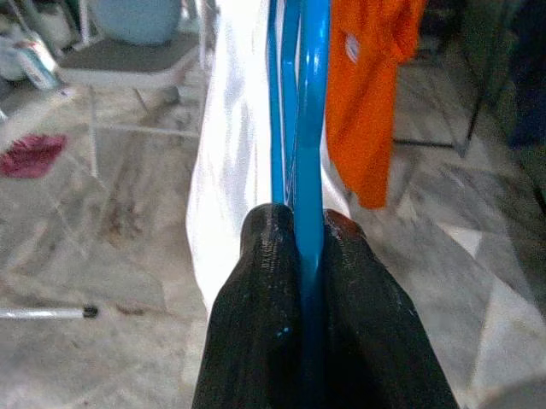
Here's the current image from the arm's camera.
From where the picture was taken, the surface at (472, 363) is about 76.2cm away.
Comparing how far the surface at (271, 274) and the surface at (130, 253) are from the camera, the nearer is the surface at (271, 274).
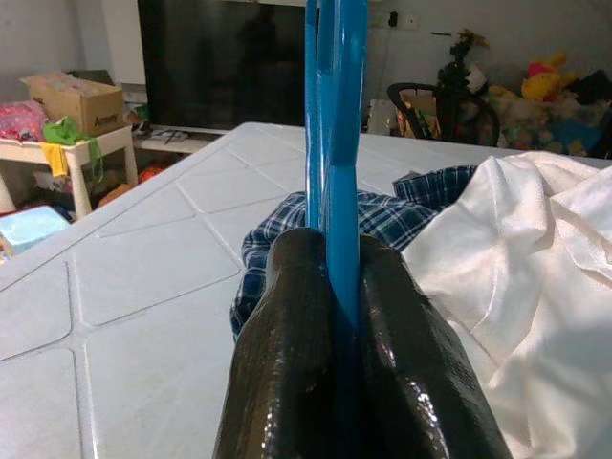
From where the picture was taken, the surface at (479, 198) is about 25.5cm away.
Comparing how far the surface at (54, 359) and the surface at (393, 271) are from the camera, the nearer is the surface at (393, 271).
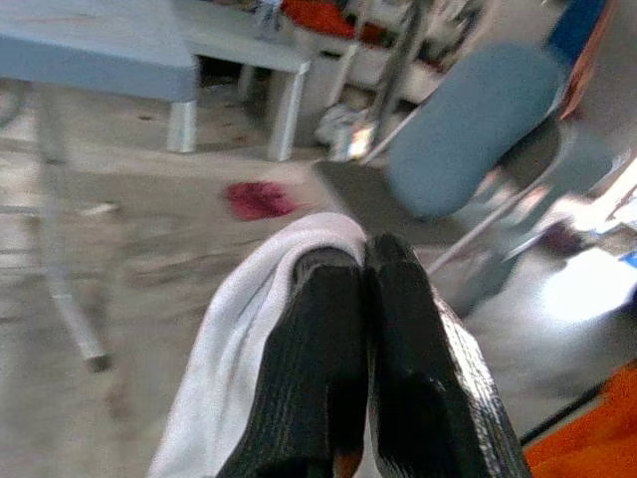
From where the picture was taken, the surface at (296, 296) is about 7.2cm away.
Comparing how far the surface at (208, 347) and the surface at (513, 172) are from the camera, the nearer is the surface at (208, 347).
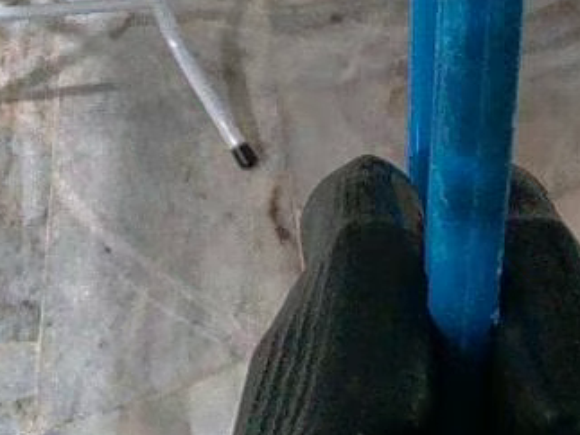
From where the picture was taken, the surface at (473, 227) is about 6.0cm away.
Comparing how far the surface at (449, 230) and the surface at (175, 408) are from the camera, the nearer is the surface at (449, 230).
